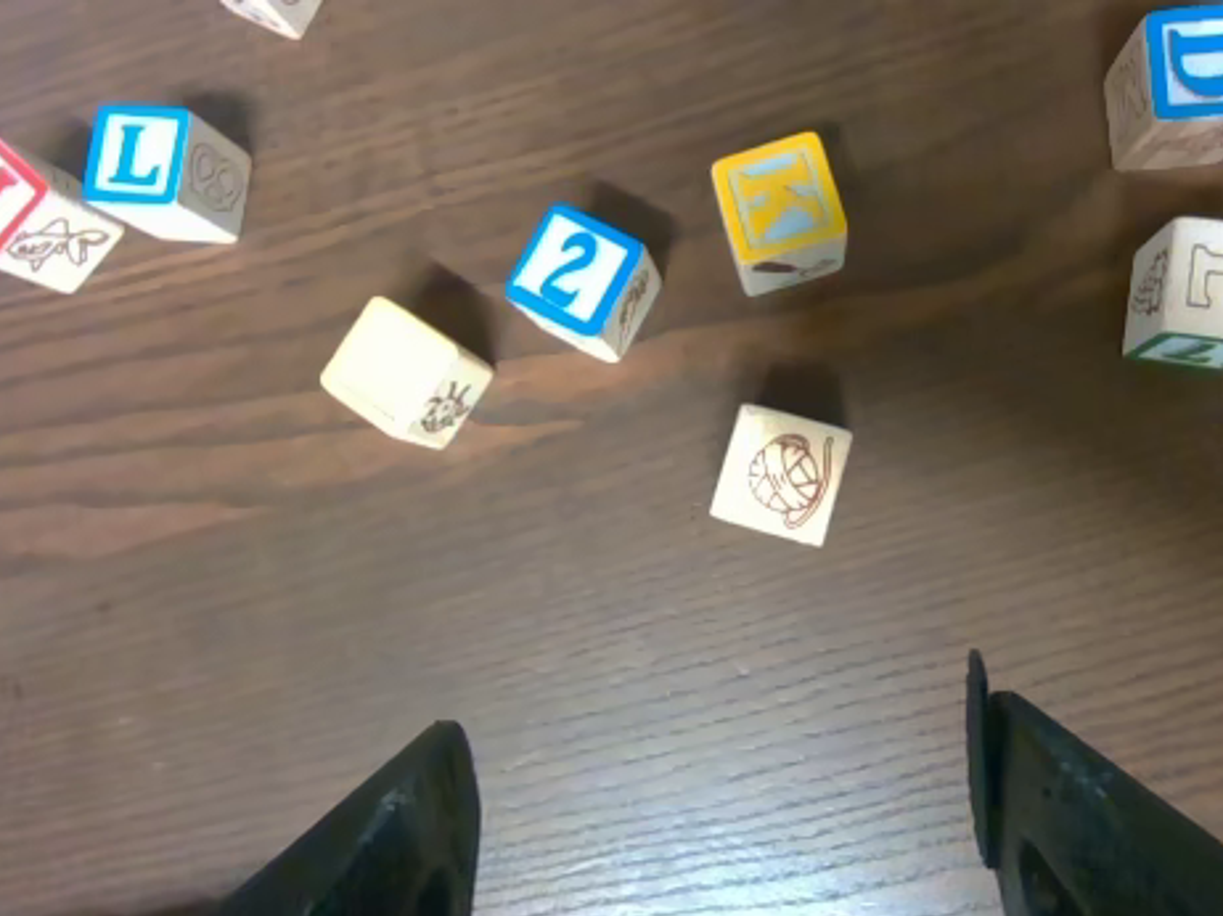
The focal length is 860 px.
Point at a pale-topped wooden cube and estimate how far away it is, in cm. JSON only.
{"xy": [403, 374], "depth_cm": 23.3}
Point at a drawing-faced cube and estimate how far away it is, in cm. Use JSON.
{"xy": [168, 170], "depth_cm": 24.7}
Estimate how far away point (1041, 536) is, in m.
0.242
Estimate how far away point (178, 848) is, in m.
0.258
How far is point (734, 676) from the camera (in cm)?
24.7
